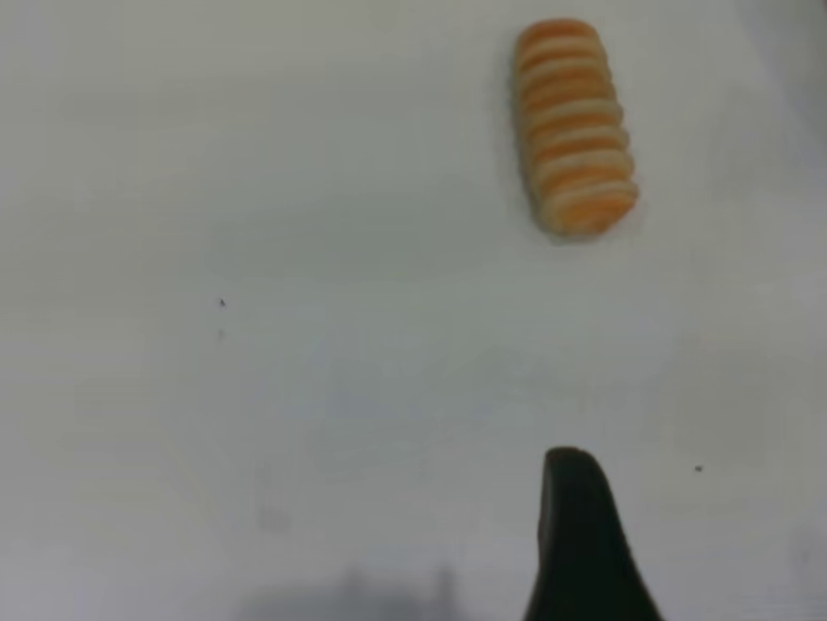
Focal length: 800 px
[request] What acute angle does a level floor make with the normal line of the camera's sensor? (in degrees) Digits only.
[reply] 72
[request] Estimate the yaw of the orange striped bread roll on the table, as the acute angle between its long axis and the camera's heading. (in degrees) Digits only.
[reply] 10
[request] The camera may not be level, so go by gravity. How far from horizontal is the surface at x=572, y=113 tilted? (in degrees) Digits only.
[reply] 12
